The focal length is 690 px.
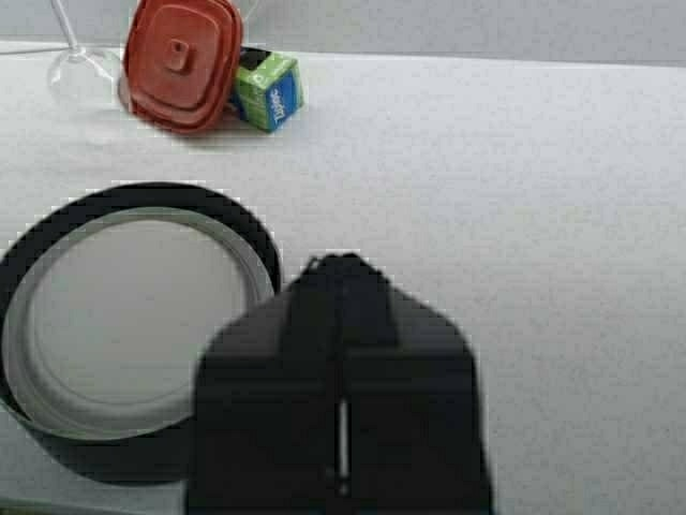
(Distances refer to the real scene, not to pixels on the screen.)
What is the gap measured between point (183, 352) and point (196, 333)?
18 millimetres

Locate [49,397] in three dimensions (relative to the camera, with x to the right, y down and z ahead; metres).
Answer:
(-0.232, 0.114, 0.497)

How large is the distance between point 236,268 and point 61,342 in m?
0.142

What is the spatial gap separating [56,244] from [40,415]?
15.1 centimetres

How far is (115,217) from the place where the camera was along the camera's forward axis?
59.3 centimetres

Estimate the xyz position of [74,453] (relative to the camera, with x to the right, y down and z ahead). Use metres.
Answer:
(-0.199, 0.144, 0.463)

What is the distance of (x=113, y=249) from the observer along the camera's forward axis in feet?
1.865

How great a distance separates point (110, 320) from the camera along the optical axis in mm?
532

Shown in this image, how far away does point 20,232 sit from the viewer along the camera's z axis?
2.140ft

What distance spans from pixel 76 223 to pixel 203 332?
0.509ft

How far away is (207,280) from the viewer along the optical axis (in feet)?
1.817

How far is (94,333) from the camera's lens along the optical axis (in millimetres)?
525

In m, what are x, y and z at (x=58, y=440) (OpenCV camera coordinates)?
(-0.204, 0.131, 0.449)

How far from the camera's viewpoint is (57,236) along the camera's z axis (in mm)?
571

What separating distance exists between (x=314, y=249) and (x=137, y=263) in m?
0.161

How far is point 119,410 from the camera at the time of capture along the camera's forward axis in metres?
0.489

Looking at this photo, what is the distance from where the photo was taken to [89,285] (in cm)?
54.9

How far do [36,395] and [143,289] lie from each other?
0.108 m
